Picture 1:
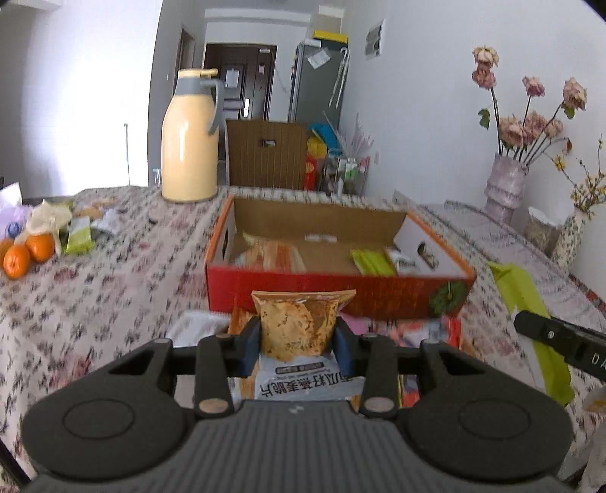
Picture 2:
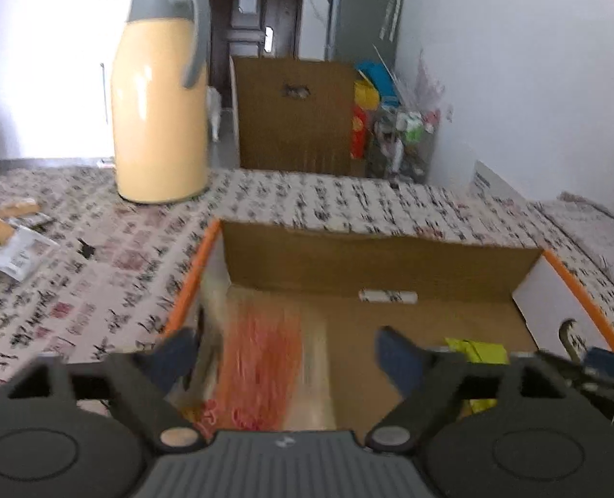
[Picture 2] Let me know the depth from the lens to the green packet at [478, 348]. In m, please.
Approx. 0.26 m

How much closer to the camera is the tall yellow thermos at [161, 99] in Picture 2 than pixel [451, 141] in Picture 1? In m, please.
0.73 m

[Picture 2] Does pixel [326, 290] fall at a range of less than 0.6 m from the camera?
Yes

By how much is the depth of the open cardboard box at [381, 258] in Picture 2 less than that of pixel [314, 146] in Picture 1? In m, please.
2.36 m

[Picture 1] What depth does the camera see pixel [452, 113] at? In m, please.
Approx. 1.09 m

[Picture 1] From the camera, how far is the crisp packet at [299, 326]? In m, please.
Approx. 0.13 m

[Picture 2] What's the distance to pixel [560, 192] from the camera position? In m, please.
Approx. 0.91 m

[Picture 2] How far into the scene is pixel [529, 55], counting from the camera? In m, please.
Approx. 1.00 m

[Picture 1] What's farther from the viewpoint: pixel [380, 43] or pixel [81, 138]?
Pixel [81, 138]

